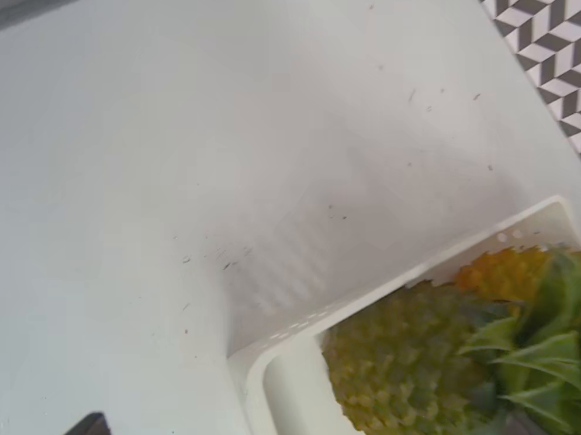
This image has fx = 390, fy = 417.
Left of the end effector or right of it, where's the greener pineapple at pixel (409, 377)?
Right
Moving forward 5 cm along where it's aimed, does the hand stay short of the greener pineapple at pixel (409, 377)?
Yep
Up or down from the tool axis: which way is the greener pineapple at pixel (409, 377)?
Down
